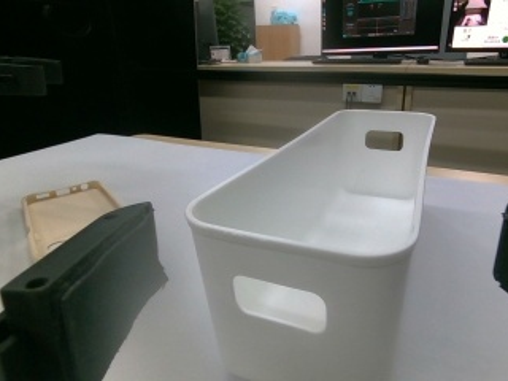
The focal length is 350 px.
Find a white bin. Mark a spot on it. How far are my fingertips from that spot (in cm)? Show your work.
Where the fingertips would meet: pixel (321, 209), depth ≈ 11.2 cm
White bin: pixel (305, 226), depth ≈ 30.5 cm
Ahead = object depth - fingertip depth = 30.5 - 11.2 = 19.3 cm
Right of the fingertips ≈ 0.1 cm
Down from the fingertips ≈ 2.6 cm
Distance = √(ahead² + right² + down²) = √(19.3² + 0.1² + 2.6²) = 19.5 cm
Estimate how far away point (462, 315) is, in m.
0.223
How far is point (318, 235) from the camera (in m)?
0.314
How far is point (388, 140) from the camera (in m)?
1.549
